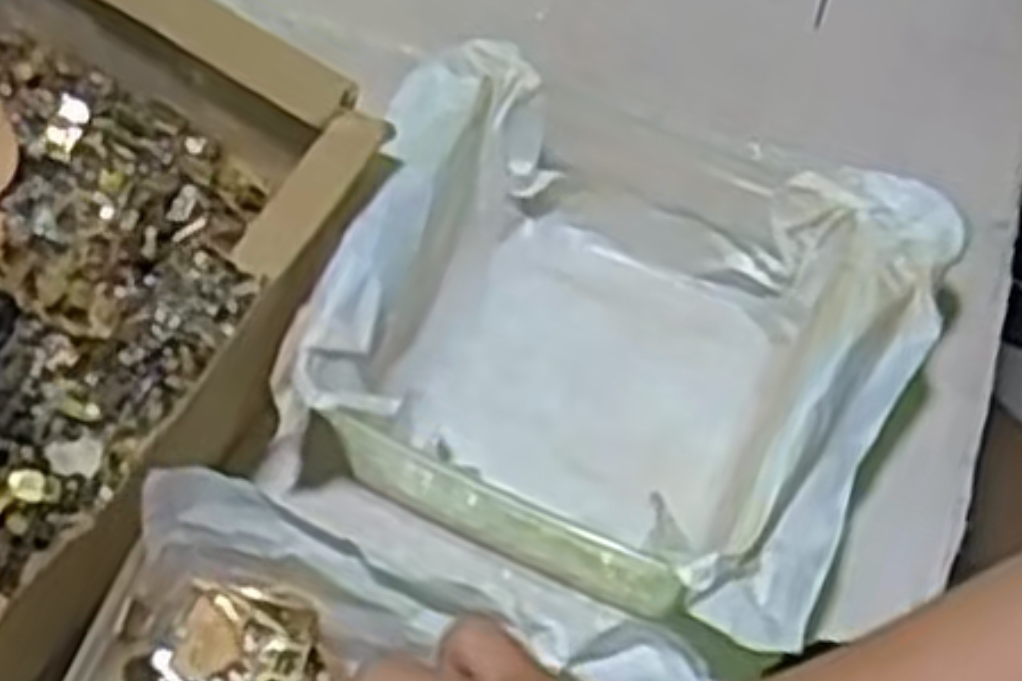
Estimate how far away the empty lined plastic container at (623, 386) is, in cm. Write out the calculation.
Edges: (352, 225), (878, 441)
Actual size ≈ 20.6 cm
Size in pixels = √((878 − 352)² + (441 − 225)²) = 569 px
Focal length ≈ 1580 px
Distance = focal length × actual size ÷ size in pixels = 1580 × 20.6 ÷ 569 = 57.2 cm
